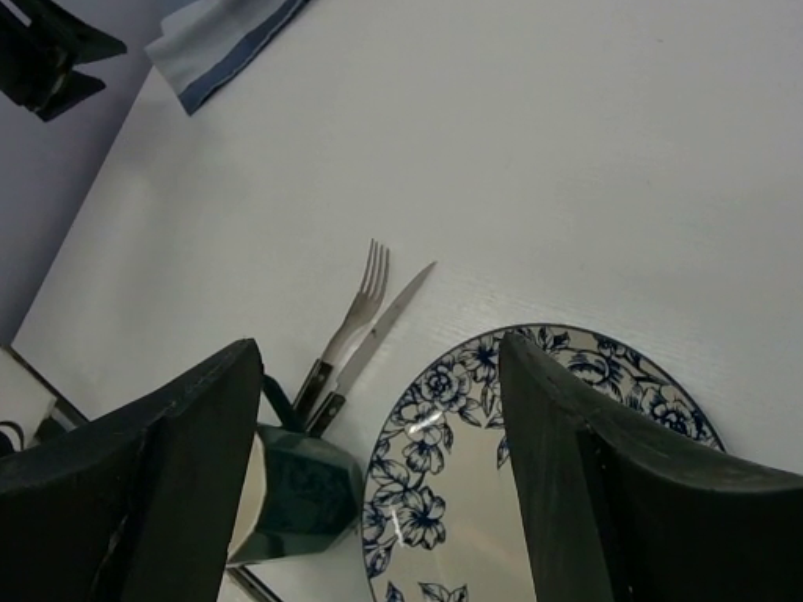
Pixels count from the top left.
Tell me how much farther the gripper must advance to line up with the fork near column 369, row 298. In metres, please. Return JSON.

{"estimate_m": 0.202}

What's the approach distance from the fingertips to the plate near column 441, row 530? In metres, please. Return JSON.

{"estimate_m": 0.037}

Relative to the TCP, is the fork near column 369, row 298 off to the right? Return JSON.

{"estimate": false}

Align with the plate near column 441, row 530: left or right? Return JSON.

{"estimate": "right"}

